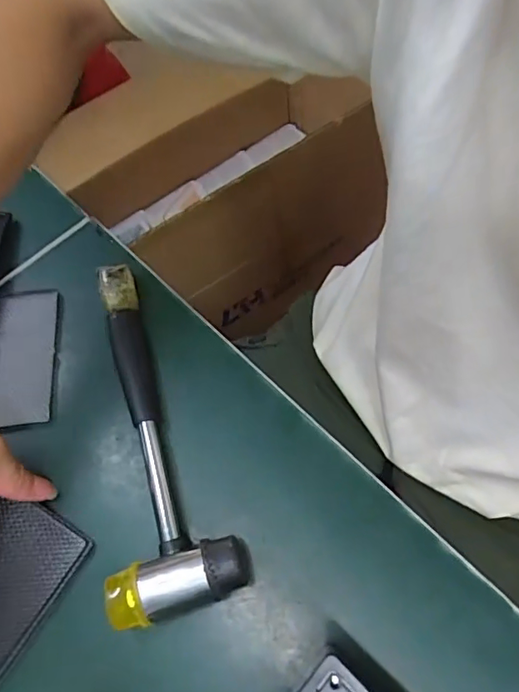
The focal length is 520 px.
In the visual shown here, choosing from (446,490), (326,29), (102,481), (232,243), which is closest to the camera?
(326,29)

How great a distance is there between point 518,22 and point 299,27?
0.11m

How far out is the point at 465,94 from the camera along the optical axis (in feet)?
0.80

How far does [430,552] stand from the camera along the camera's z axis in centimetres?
31.8

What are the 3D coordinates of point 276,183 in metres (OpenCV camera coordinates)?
(0.023, -0.218, 0.695)

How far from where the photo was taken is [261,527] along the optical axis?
1.086 feet

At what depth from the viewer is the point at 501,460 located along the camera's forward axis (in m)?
0.45

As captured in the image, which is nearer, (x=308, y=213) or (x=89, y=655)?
(x=89, y=655)

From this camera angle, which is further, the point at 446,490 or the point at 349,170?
the point at 349,170

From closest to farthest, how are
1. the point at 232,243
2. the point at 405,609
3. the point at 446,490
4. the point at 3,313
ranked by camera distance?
the point at 405,609
the point at 3,313
the point at 446,490
the point at 232,243

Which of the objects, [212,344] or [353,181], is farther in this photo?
[353,181]

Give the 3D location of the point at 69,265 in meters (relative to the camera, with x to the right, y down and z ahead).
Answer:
(-0.155, -0.066, 0.428)

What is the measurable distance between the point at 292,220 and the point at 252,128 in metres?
0.33

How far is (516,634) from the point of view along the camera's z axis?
0.30 metres

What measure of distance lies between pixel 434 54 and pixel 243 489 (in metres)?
0.27

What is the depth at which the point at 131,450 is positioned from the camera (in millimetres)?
361

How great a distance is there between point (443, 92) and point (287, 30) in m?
0.09

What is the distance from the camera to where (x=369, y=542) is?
1.061 feet

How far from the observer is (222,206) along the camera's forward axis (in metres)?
0.65

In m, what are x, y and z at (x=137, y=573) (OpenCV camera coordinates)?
(-0.071, 0.133, 0.302)

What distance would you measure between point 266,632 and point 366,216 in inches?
28.07

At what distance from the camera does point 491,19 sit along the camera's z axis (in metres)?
0.22

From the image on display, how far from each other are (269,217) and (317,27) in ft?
1.56
